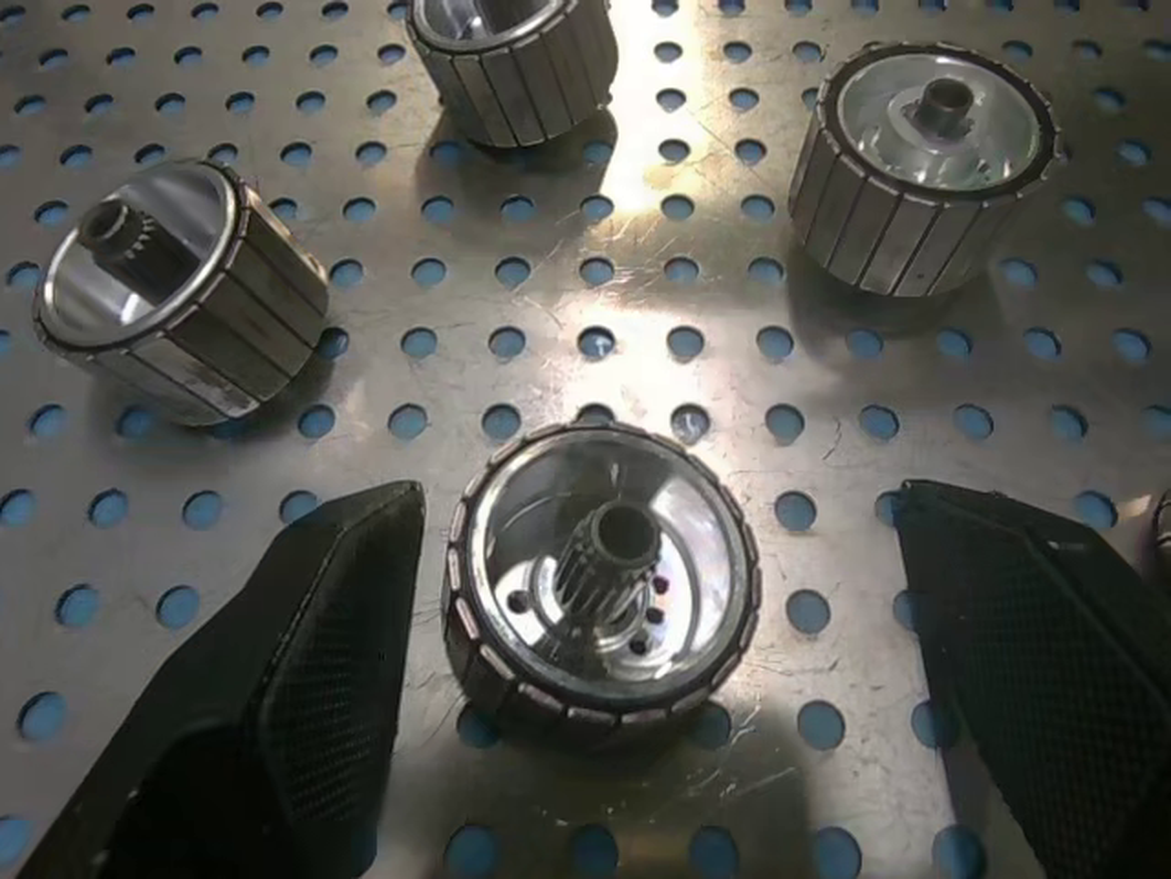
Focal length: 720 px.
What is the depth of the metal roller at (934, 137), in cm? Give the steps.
Real size ≈ 4.1 cm
Edge pixels: (886, 294), (961, 49)
Apparent size = √((961 - 886)² + (294 - 49)²) = 256 px
Distance from the camera = focal length × real size / apparent size = 720 × 4.1 / 256 = 11.5 cm
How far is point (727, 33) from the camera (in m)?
0.157
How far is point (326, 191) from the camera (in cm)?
14.3
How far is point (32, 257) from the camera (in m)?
0.137
